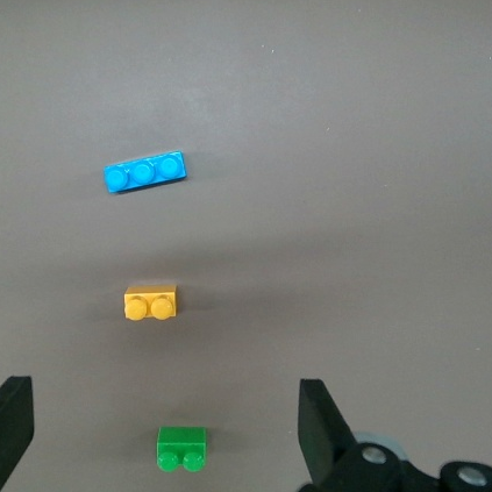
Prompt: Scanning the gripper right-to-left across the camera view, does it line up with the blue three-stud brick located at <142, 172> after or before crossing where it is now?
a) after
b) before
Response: a) after

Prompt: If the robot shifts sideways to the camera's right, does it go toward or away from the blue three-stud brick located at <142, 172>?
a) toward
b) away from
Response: b) away from

